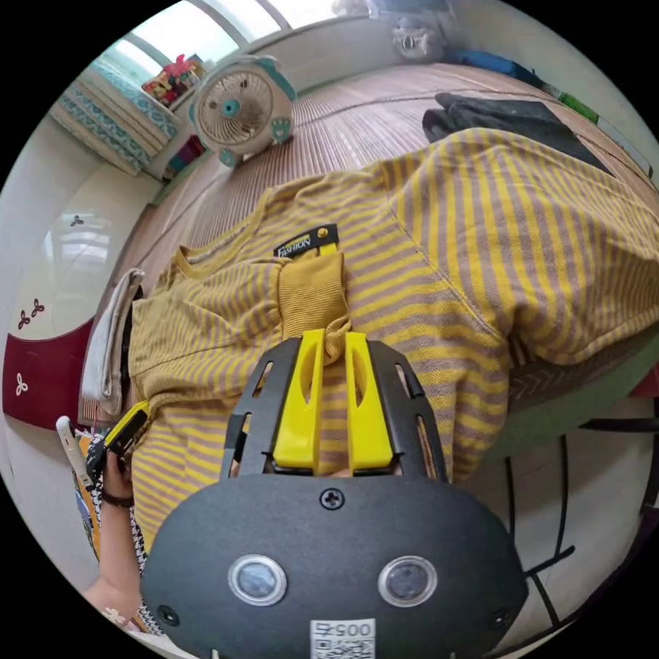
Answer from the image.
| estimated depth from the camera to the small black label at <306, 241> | 0.252 m |
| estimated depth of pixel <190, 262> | 0.388 m |
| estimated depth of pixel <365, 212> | 0.228 m |
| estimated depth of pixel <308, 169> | 0.332 m |
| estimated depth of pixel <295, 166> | 0.358 m |
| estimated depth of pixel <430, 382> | 0.137 m |
